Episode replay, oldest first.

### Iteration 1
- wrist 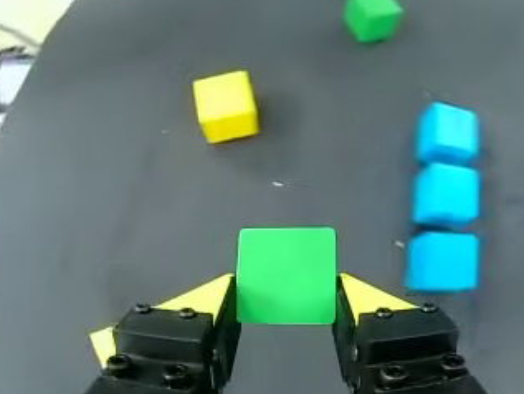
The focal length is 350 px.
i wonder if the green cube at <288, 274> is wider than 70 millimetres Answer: no

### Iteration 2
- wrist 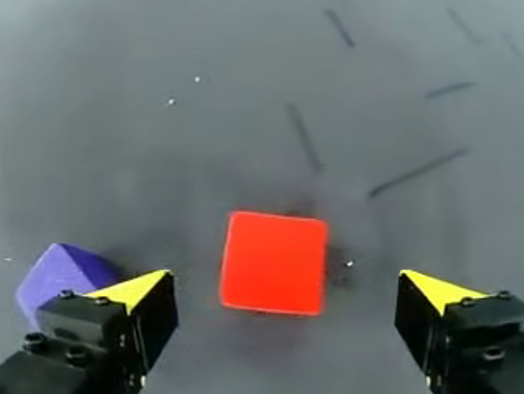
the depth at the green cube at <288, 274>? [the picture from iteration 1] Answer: around 99 millimetres
